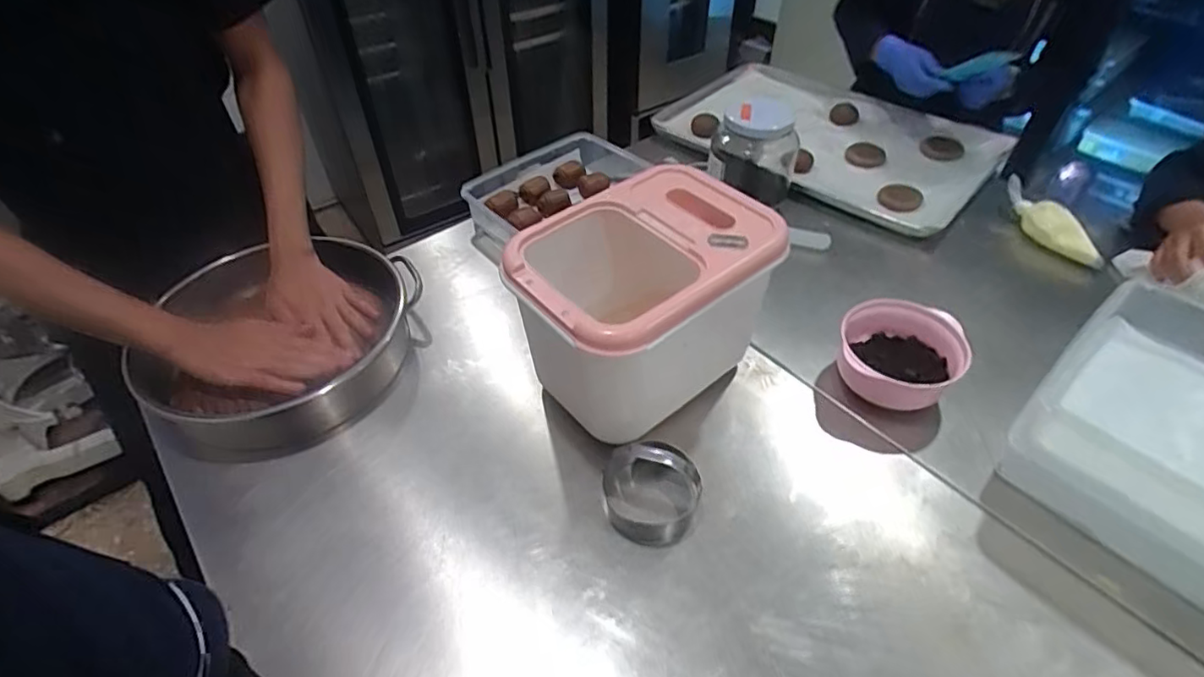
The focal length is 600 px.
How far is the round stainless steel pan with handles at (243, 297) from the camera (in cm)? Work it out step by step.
Endpoints: (123, 351), (409, 351)
Actual span ≈ 37.9 cm
Apparent span = 409 − 123 = 286 px
Depth = focal length × actual span / apparent span = 600 × 37.9 / 286 = 79.5 cm
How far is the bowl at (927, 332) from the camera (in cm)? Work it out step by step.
Endpoints: (836, 358), (972, 357)
Actual span ≈ 16.9 cm
Apparent span = √((972 − 836)² + (358 − 357)²) = 136 px
Depth = focal length × actual span / apparent span = 600 × 16.9 / 136 = 74.6 cm
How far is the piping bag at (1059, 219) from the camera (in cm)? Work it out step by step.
Endpoints: (1009, 199), (1103, 258)
Actual span ≈ 18.1 cm
Apparent span = √((1103 − 1009)² + (258 − 199)²) = 111 px
Depth = focal length × actual span / apparent span = 600 × 18.1 / 111 = 97.8 cm
